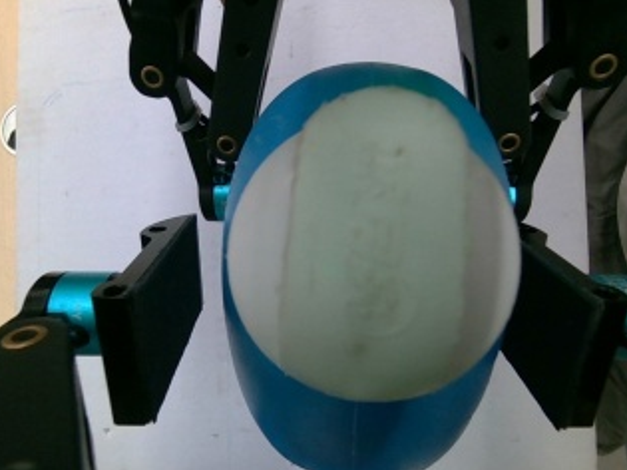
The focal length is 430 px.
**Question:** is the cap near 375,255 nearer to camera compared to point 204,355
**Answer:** yes

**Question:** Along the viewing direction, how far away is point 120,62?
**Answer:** 390 mm

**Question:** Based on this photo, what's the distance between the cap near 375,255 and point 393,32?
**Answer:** 365 mm

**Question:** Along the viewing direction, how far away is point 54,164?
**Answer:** 392 mm

